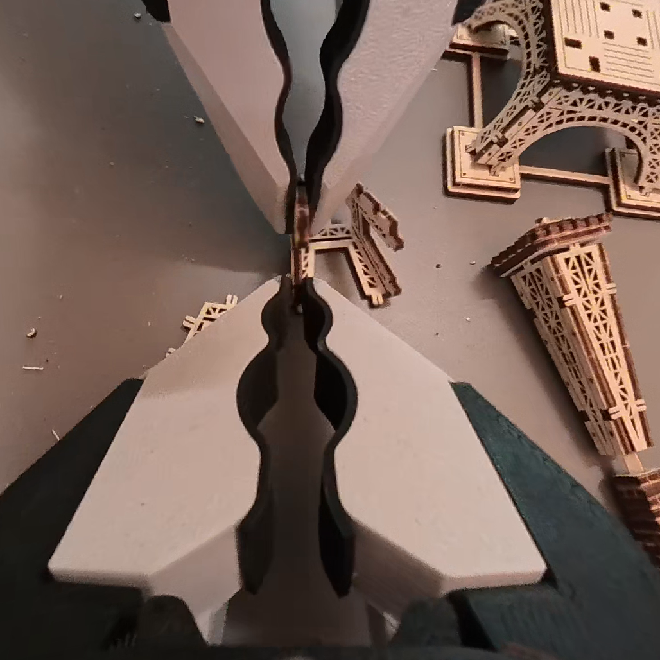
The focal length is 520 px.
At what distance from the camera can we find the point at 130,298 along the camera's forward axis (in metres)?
0.148

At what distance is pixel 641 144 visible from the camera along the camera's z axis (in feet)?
0.570

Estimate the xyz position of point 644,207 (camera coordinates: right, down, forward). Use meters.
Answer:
(0.106, -0.042, 0.184)

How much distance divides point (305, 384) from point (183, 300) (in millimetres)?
44

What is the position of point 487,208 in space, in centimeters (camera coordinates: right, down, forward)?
(5.2, -4.1, 17.9)

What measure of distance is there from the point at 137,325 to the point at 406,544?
0.351 feet

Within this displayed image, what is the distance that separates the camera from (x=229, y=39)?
0.334ft

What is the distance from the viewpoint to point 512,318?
169 millimetres

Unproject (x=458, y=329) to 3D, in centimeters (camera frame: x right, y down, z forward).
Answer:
(3.9, 0.0, 16.5)

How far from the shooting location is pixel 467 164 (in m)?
0.176

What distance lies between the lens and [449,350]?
162 millimetres

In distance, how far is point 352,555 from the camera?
72 mm

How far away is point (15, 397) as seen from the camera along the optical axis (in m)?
0.135

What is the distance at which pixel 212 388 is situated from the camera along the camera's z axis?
92mm

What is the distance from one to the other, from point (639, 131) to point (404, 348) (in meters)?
0.125
